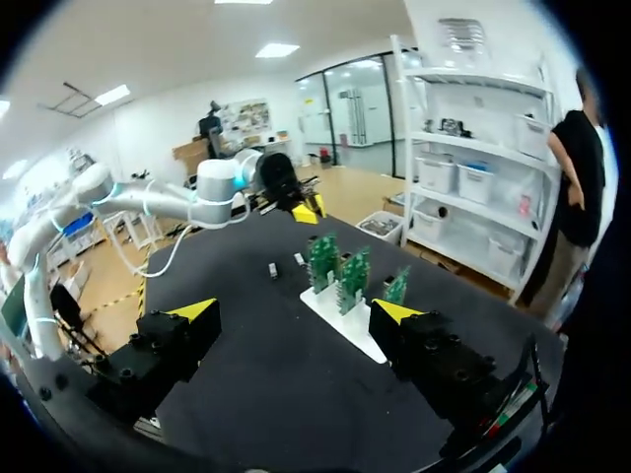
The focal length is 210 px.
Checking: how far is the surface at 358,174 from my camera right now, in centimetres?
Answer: 357.9 cm
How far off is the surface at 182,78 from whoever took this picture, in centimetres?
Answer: 258.4 cm
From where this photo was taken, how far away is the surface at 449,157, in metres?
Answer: 1.156 m
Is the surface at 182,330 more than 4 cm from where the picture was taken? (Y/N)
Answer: Y
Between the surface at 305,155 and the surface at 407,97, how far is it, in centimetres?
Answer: 386.2 cm
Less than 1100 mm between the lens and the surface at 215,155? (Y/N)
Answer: N
